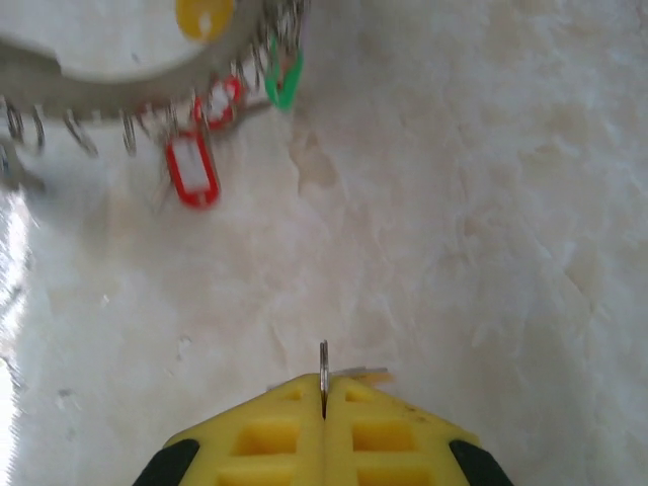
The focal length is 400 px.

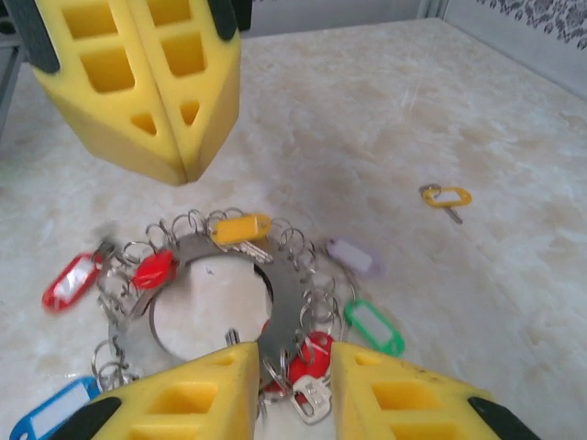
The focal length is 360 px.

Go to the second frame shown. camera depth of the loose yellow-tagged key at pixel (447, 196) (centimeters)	33.9
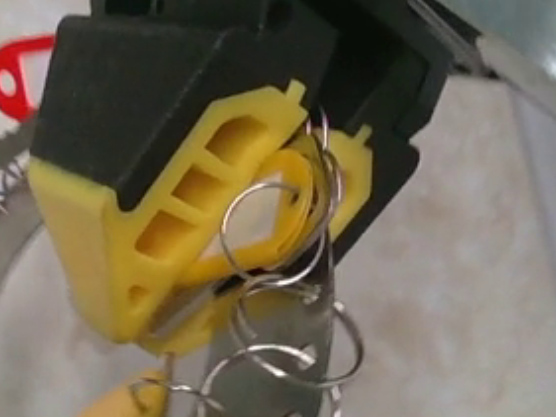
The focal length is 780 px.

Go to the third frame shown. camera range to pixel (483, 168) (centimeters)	65.5
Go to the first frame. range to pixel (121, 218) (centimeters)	20.9
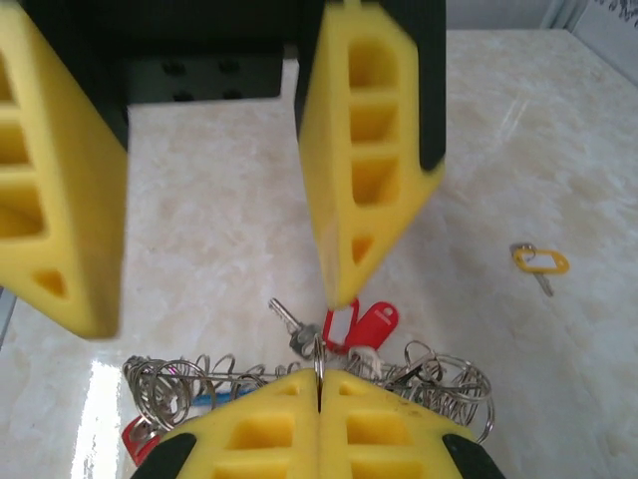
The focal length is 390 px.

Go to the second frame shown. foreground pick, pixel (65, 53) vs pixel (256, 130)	pixel (65, 53)
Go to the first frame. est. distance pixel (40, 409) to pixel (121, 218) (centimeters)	9.5
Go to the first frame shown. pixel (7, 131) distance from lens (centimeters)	21.0
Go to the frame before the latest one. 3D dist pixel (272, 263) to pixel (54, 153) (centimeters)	4.7
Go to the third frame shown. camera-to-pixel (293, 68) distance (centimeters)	14.0
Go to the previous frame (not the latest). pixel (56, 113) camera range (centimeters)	15.3
